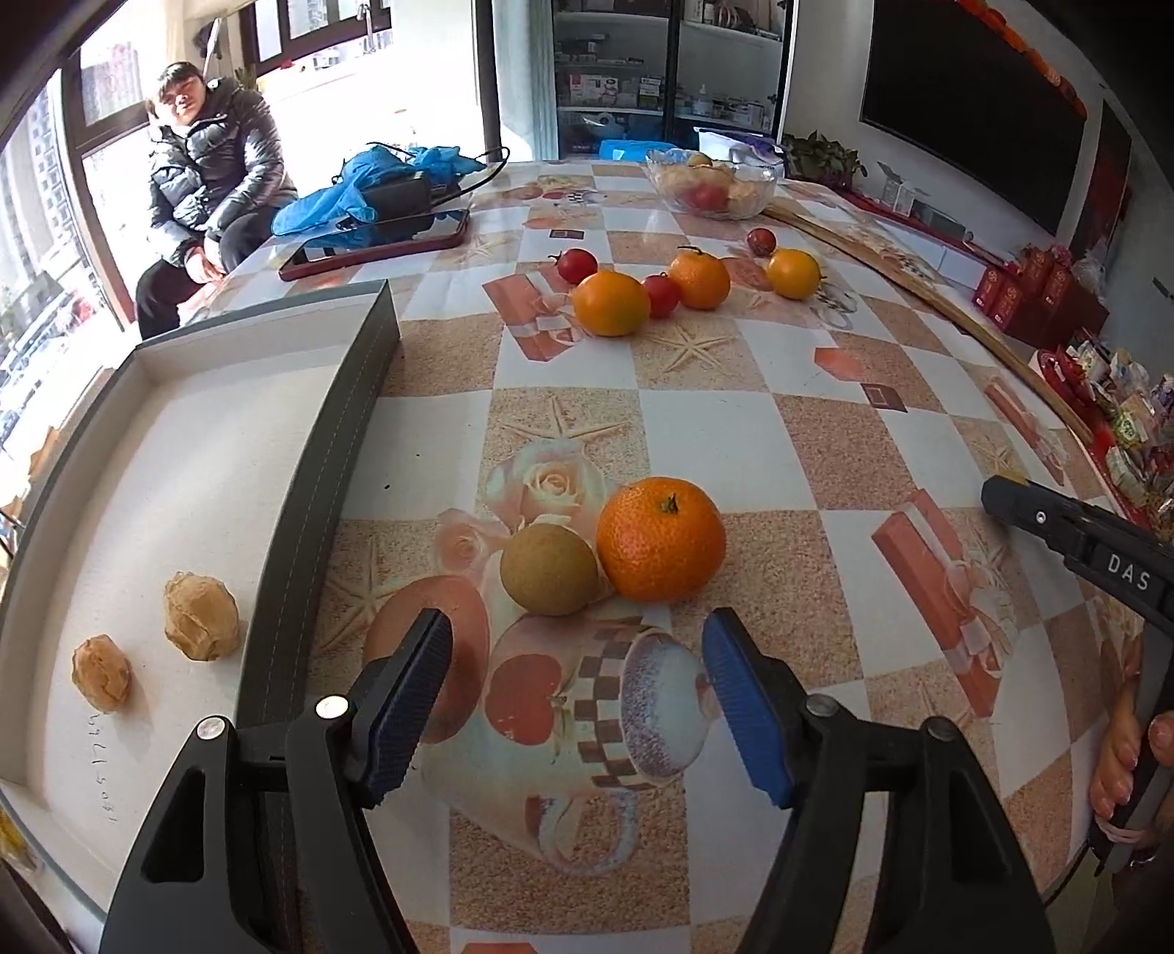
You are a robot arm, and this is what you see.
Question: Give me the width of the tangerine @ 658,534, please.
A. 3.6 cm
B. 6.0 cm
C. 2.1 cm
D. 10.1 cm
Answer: A

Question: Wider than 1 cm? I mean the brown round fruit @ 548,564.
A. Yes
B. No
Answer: A

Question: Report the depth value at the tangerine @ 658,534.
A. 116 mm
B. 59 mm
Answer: A

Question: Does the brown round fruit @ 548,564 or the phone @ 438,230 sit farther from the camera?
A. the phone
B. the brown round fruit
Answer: A

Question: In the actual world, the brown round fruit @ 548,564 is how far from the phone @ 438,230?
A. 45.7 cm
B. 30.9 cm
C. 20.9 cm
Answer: B

